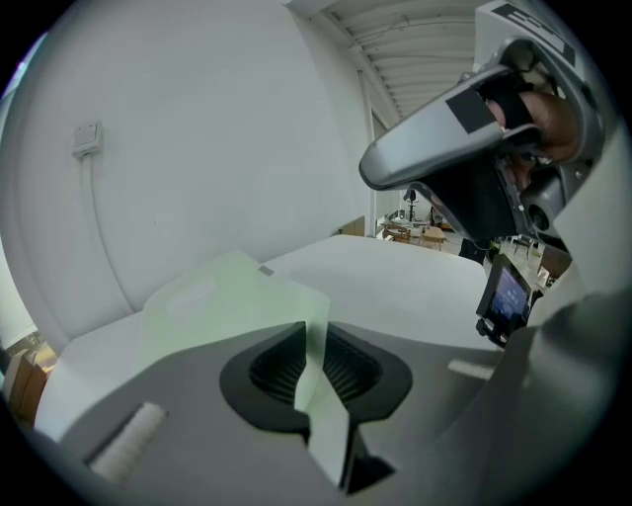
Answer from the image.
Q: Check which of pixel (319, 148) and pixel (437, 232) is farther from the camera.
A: pixel (437, 232)
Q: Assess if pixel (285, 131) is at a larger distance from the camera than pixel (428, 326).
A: yes
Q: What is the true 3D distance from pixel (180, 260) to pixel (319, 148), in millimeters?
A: 850 millimetres
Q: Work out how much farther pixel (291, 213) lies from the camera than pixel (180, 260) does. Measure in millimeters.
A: 318 millimetres
